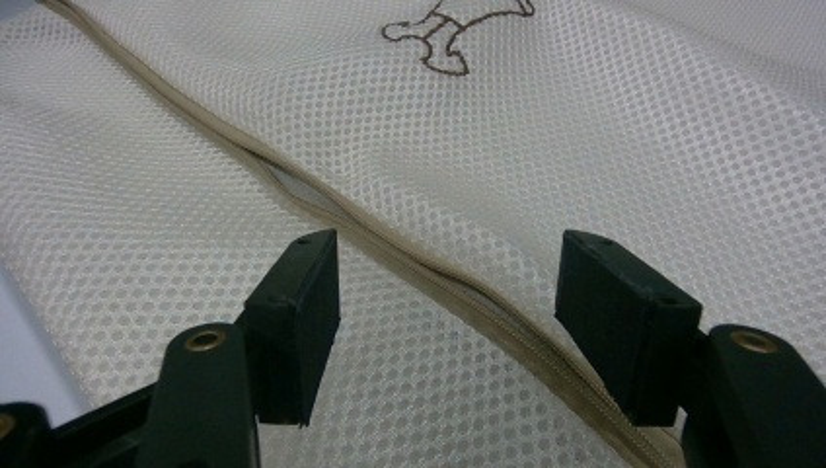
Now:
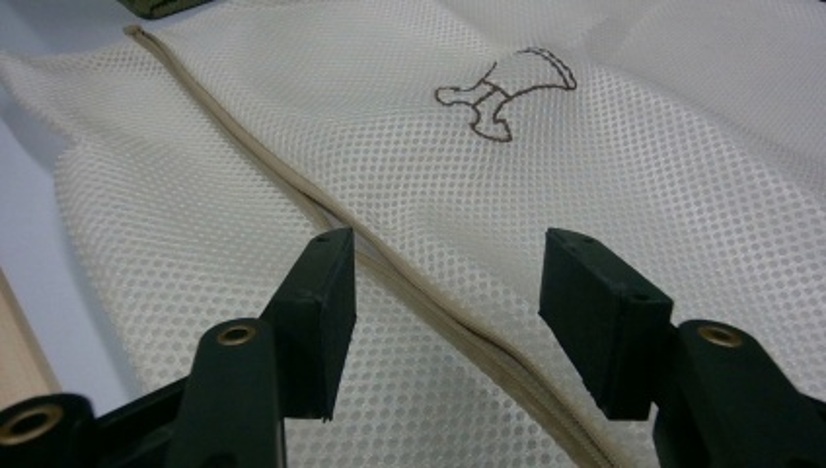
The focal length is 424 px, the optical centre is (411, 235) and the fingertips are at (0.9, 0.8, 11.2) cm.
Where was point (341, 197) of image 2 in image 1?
[288, 149]
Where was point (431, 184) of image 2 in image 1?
[384, 126]
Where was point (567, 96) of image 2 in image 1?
[525, 22]
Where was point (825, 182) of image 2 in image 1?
[818, 91]
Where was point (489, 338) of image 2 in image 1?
[467, 282]
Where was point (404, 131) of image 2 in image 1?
[349, 72]
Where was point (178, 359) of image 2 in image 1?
[109, 335]
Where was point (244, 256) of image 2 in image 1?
[182, 219]
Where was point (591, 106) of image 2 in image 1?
[551, 31]
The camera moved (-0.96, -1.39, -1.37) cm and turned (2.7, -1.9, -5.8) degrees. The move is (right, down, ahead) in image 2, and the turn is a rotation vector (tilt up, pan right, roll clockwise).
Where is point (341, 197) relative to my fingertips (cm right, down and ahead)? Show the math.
Same point in image 1: (288, 149)
Lens distortion: small
Without the rotation = (288, 149) rotated by (-2.7, 1.9, 5.8) degrees = (312, 159)
Parallax in y = 159 − 197 = -38 px
Pixels from centre = 159 − 235 = -76 px
Depth = (focal length × move down − pixels from centre × move ahead) / parallax = (424 × (-1.39) − (-76) × (-1.37)) / (-38) = (-589.36 − 104.12) / (-38) = -693.48 / (-38) = 18.2 cm
Right of the camera = (x − centre x) × depth / focal length = (341 − 411) × 18.2 / 424 = -3.0 cm
Down from the camera = (y − centre y) × depth / focal length = (197 − 235) × 18.2 / 424 = -1.6 cm
Offset = (right, down, depth) − fingertips = (-3.0, -1.6, 18.2) − (0.9, 0.8, 11.2) = (-3.9, -2.4, 7.0) cm
Between the fingers? no
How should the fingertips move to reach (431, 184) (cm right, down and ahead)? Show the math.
Same point in image 1: (384, 126)
Lens distortion: small
Without the rotation = (384, 126) rotated by (-2.7, 1.9, 5.8) degrees = (408, 146)
Parallax in y = 146 − 184 = -38 px
Pixels from centre = 146 − 235 = -89 px
Depth = (focal length × move down − pixels from centre × move ahead) / parallax = (424 × (-1.39) − (-89) × (-1.37)) / (-38) = (-589.36 − 121.93) / (-38) = -711.29 / (-38) = 18.7 cm
Right of the camera = (x − centre x) × depth / focal length = (431 − 411) × 18.7 / 424 = 0.9 cm
Down from the camera = (y − centre y) × depth / focal length = (184 − 235) × 18.7 / 424 = -2.2 cm
Offset = (right, down, depth) − fingertips = (0.9, -2.2, 18.7) − (0.9, 0.8, 11.2) = (0.0, -3.0, 7.5) cm
Between the fingers? no
